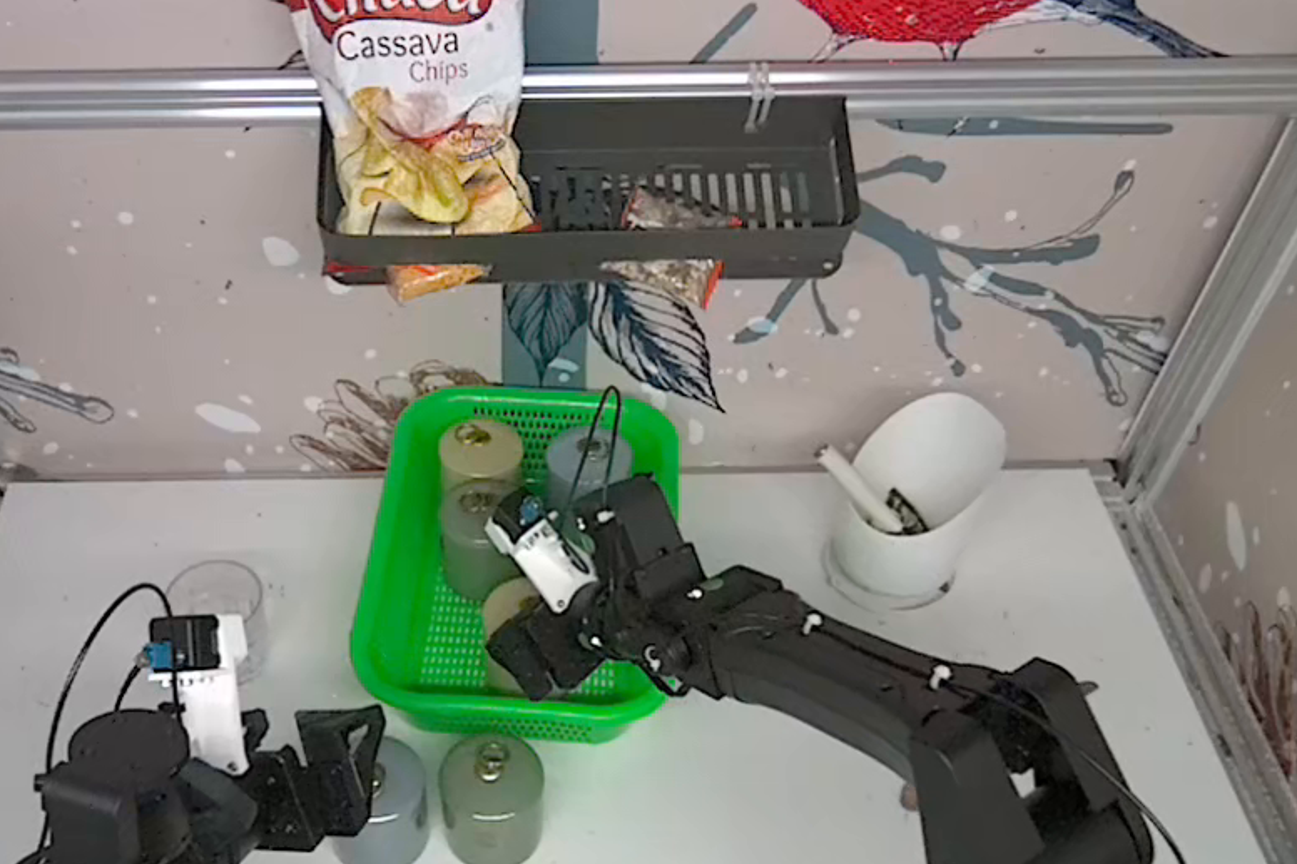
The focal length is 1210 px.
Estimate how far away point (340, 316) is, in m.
1.143
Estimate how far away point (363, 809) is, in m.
0.697
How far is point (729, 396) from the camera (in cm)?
123.1
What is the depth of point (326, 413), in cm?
122.8
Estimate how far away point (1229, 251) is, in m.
1.072
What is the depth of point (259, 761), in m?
0.674
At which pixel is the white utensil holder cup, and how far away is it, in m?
(933, 458), 1.069 m
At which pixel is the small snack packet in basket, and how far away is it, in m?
(645, 206), 0.933 m
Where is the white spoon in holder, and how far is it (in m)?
(828, 455), 1.038 m
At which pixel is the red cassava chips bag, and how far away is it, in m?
(418, 20), 0.831 m
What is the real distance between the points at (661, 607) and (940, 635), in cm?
43.0
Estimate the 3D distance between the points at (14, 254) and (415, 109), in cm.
44.1
